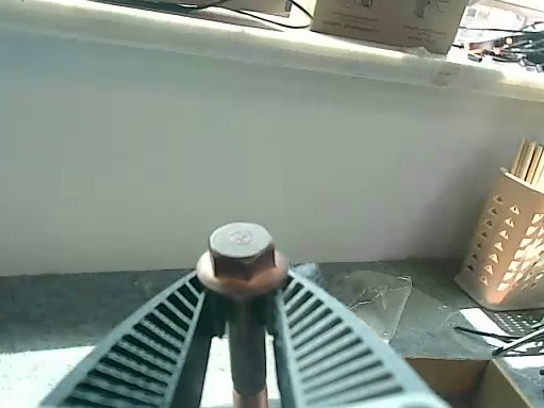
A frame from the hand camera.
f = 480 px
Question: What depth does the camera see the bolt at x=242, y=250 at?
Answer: around 11.7cm

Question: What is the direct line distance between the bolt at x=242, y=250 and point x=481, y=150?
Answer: around 61.9cm

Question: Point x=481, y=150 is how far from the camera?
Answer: around 65.9cm

